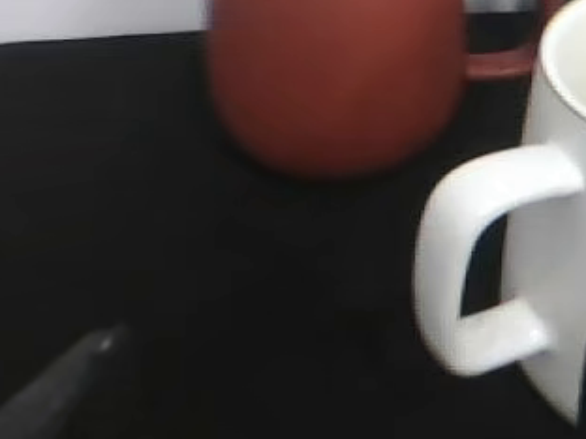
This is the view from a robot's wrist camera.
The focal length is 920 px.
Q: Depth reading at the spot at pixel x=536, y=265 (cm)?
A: 22.4 cm.
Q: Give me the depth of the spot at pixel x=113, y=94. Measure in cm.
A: 35.3 cm.
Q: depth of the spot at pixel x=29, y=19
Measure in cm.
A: 38.9 cm.
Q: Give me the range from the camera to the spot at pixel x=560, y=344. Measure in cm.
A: 22.1 cm.
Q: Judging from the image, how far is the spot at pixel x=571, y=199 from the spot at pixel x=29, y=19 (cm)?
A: 26.5 cm.
